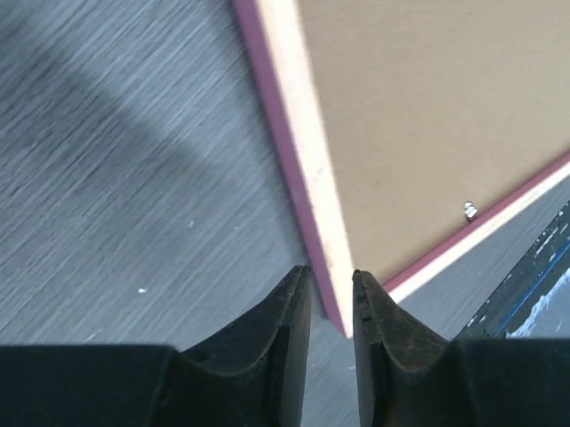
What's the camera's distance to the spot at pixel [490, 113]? 26.0 centimeters.
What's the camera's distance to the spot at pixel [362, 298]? 10.8 centimeters.
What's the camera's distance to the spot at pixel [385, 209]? 24.5 centimeters.
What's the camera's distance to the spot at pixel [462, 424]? 3.1 centimeters.
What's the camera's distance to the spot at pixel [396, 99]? 21.5 centimeters.
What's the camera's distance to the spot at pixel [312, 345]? 27.6 centimeters.
